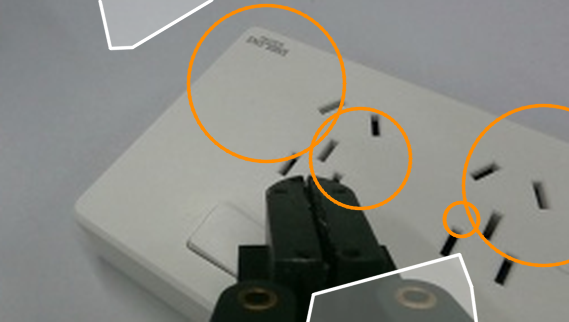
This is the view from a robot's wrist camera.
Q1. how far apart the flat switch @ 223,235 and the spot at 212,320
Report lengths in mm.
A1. Taking depth into account, the flat switch @ 223,235 and the spot at 212,320 are 52 millimeters apart.

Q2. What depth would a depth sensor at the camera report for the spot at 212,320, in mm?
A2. From the viewpoint of this photo, the spot at 212,320 is 65 millimeters away.

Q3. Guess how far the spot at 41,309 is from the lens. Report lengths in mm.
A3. Looking through the camera, the spot at 41,309 is about 132 millimeters away.

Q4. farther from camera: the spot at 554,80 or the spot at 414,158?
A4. In this photo, of the spot at 554,80 and the spot at 414,158, the more distant one is the spot at 554,80.

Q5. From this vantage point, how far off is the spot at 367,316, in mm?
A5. The depth at the spot at 367,316 is 73 millimeters.

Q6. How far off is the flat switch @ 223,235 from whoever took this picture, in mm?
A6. The flat switch @ 223,235 lies at roughly 116 millimeters from the camera.

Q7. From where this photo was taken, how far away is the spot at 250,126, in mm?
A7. From the viewpoint of this photo, the spot at 250,126 is 137 millimeters away.

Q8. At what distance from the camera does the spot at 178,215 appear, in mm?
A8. In this image, the depth of the spot at 178,215 is roughly 121 millimeters.

